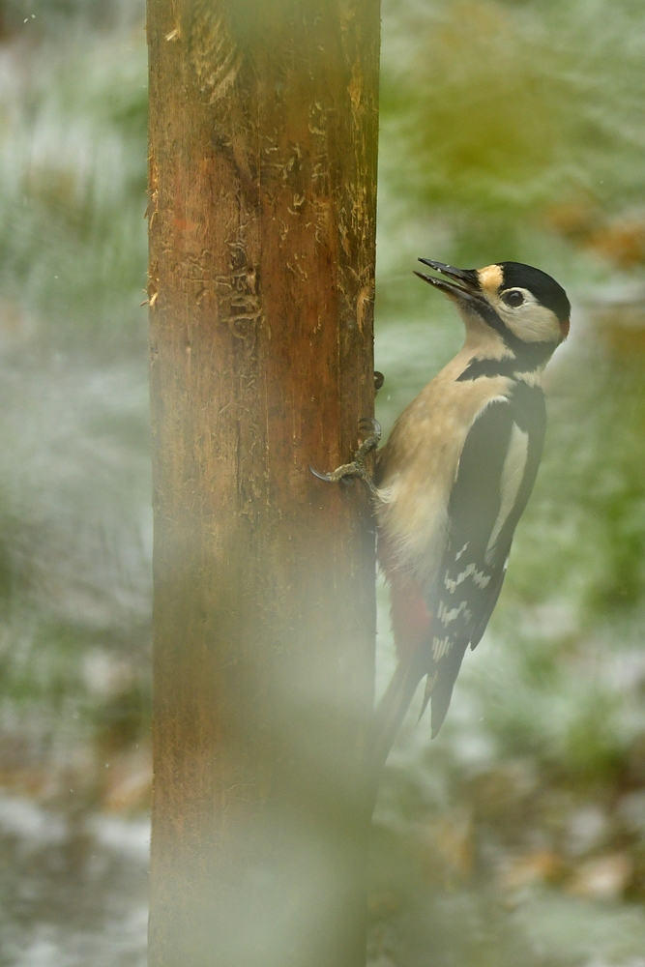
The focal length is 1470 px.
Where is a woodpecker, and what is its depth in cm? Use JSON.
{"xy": [461, 479], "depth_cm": 52.4}
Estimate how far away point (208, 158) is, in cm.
40.6
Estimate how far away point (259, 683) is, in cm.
41.5
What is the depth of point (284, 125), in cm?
40.6
